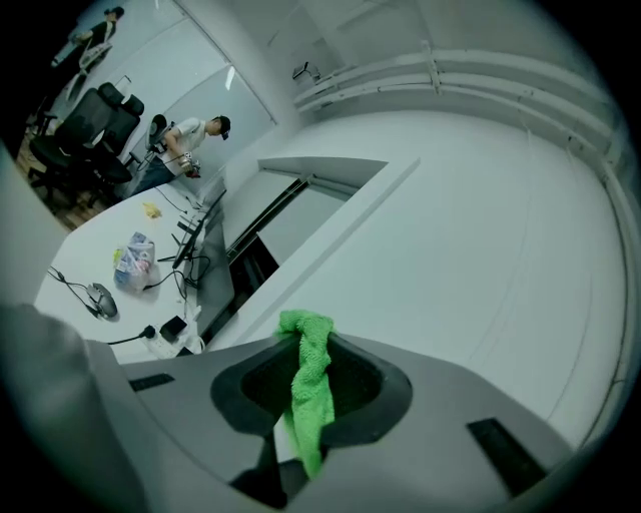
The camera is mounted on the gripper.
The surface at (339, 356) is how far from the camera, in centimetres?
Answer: Roughly 8.4 centimetres.
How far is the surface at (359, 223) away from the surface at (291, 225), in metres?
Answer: Roughly 0.593 metres.
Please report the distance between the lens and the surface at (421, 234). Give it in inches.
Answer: Roughly 14.5 inches.
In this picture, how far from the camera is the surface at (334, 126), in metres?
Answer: Roughly 1.318 metres.
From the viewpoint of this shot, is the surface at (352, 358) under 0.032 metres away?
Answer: No.
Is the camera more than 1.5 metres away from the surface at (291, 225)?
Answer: No.
